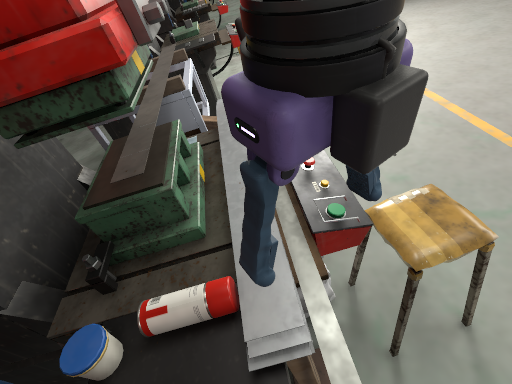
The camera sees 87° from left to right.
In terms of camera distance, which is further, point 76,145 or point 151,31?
point 76,145

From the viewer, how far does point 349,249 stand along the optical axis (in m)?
1.500

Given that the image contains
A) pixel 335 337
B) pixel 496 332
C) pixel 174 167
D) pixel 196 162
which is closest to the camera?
pixel 335 337

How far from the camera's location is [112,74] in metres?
0.441

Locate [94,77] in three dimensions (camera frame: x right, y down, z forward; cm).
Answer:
(-26.3, -18.6, 43.9)

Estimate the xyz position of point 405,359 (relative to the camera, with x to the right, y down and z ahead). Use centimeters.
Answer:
(60.4, 67.6, 109.0)

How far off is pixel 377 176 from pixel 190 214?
0.530 m

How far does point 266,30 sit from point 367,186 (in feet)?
0.503

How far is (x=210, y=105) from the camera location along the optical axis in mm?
2776

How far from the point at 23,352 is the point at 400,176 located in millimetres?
1973

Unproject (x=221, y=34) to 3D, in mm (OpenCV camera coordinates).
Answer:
(-337, -1537, 2635)

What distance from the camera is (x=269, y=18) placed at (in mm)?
93

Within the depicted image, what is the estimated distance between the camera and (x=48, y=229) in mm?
773

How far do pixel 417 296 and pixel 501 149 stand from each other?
1227 millimetres

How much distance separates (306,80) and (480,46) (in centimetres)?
378.1

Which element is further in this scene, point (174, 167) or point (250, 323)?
point (174, 167)

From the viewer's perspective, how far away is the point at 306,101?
10.4 cm

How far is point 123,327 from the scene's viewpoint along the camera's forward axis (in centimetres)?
54.7

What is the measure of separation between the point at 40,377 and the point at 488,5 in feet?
17.615

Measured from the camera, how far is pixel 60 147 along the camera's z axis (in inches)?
36.24

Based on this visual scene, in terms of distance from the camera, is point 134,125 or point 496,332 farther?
point 496,332

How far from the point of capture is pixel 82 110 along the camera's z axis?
0.469 m

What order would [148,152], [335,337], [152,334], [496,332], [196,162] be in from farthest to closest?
[496,332] → [196,162] → [148,152] → [335,337] → [152,334]
